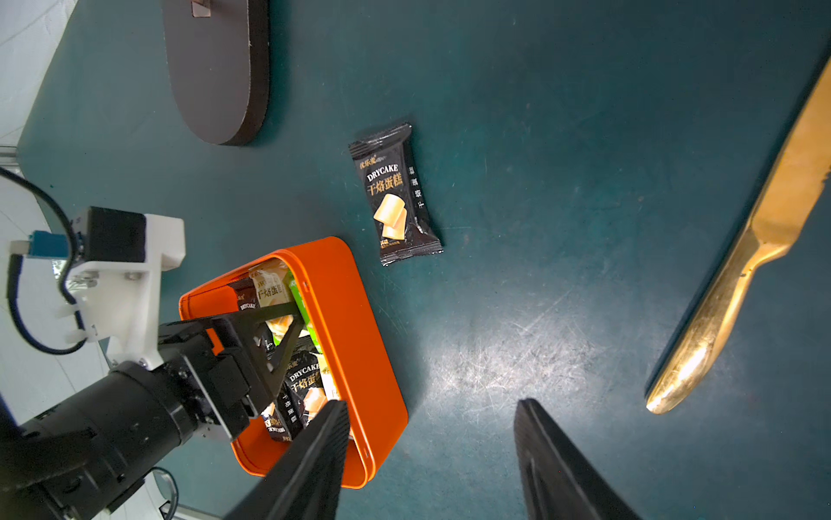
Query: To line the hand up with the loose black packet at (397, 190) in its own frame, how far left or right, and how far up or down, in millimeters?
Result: Left 22 mm, then up 34 mm.
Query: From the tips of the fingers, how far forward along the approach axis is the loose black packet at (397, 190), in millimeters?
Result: 143 mm.
